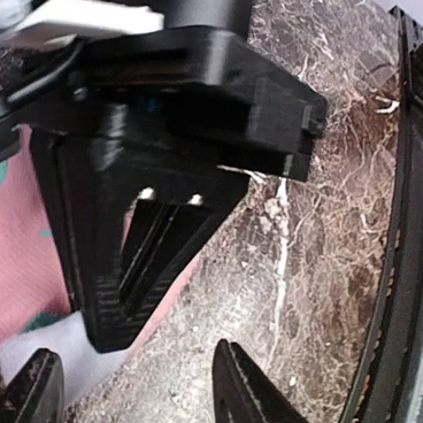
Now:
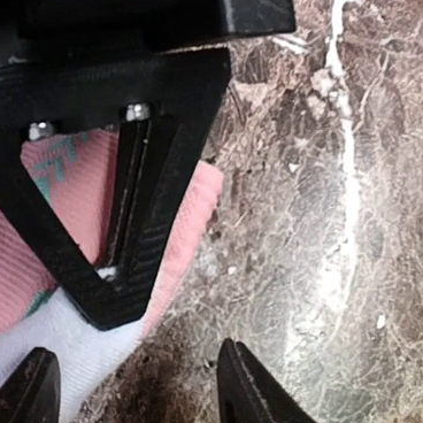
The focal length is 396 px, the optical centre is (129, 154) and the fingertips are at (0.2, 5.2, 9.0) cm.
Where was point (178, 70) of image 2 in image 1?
[230, 183]
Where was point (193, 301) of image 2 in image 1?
[166, 346]
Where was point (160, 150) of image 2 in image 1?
[185, 228]
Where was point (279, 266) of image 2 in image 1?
[228, 331]
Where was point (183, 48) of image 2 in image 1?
[229, 168]
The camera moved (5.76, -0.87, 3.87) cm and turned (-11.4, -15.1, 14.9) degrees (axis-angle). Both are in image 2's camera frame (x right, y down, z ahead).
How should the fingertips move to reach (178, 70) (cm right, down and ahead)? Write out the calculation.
Same point in image 1: (230, 183)
Lens distortion: small
Corrected for the turn = (230, 183) rotated by (11.4, 15.1, -14.9) degrees = (347, 58)
Disparity in x = 347 - 178 = 169 px
Pixels from centre = 347 - 129 = 218 px
Depth = (focal length * move right - pixels from centre * move ahead) / disparity = (396 * 5.76 - 218 * 3.87) / 169 = (2280.96 - 843.66) / 169 = 1437.3 / 169 = 8.5 cm
Right of the camera = (x - centre x) * depth / focal length = (178 - 129) * 8.5 / 396 = 1.1 cm
Down from the camera = (y - centre y) * depth / focal length = (70 - 154) * 8.5 / 396 = -1.8 cm
Offset = (right, down, depth) - fingertips = (1.1, -1.8, 8.5) - (0.2, 5.2, 9.0) = (0.9, -7.0, -0.5) cm
If I closed now, would that point be between the fingertips? no
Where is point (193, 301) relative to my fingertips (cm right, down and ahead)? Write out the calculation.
Same point in image 1: (166, 346)
Lens distortion: large, but it has little effect on this depth
Corrected for the turn = (166, 346) rotated by (11.4, 15.1, -14.9) degrees = (309, 238)
Disparity in x = 309 - 193 = 116 px
Pixels from centre = 309 - 129 = 180 px
Depth = (focal length * move right - pixels from centre * move ahead) / disparity = (396 * 5.76 - 180 * 3.87) / 116 = (2280.96 - 696.6) / 116 = 1584.36 / 116 = 13.7 cm
Right of the camera: about 2.3 cm
Down from the camera: about 5.3 cm
Offset = (right, down, depth) - fingertips = (2.3, 5.3, 13.7) - (0.2, 5.2, 9.0) = (2.1, 0.1, 4.7) cm
If I closed now, would that point be between the fingertips? no
